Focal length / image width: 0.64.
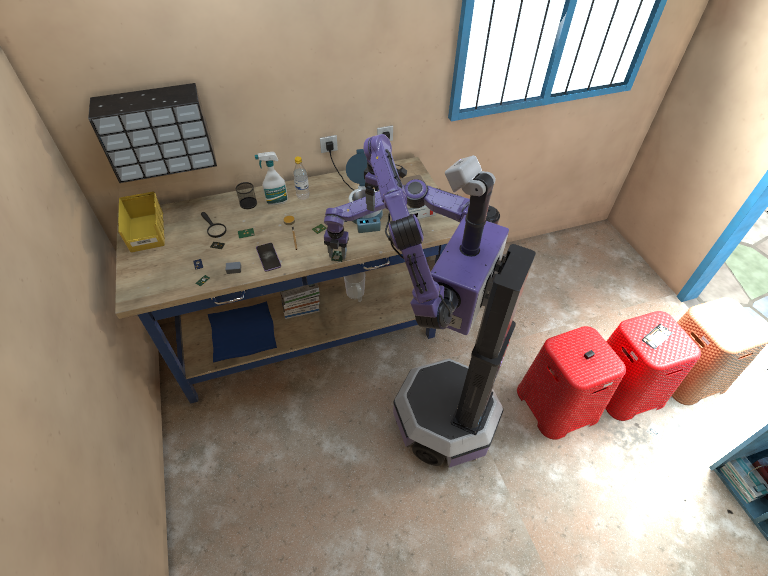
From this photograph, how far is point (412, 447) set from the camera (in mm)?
2420

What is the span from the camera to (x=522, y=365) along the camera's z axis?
2837 mm

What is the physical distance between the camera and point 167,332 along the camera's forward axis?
2954mm

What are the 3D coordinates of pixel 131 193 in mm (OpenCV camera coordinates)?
(-1167, -437, 2306)

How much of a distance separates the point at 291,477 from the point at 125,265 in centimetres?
123.6

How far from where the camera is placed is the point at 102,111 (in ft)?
6.18

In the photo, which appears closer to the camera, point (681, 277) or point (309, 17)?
point (309, 17)

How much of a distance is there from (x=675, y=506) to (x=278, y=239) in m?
2.22

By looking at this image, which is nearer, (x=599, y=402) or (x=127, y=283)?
(x=127, y=283)

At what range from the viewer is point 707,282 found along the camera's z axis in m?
3.06

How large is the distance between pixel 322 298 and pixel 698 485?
2.11 meters

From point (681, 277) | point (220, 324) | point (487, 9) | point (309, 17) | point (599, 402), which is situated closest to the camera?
point (309, 17)

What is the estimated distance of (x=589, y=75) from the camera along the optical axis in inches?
103.90

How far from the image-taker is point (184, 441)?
252.2 cm

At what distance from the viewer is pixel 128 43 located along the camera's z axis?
1858mm

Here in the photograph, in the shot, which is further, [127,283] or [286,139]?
[286,139]

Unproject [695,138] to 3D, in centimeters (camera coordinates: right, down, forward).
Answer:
(174.6, -83.8, 279.8)

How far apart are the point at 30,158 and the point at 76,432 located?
97.0 cm

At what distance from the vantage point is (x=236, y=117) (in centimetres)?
219.9

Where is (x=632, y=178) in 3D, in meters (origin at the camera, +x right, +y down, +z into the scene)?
(1.654, -0.729, 3.323)

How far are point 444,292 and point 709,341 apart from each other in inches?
64.28

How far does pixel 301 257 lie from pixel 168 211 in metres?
0.71

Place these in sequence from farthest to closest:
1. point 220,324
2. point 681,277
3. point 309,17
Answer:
point 681,277, point 220,324, point 309,17
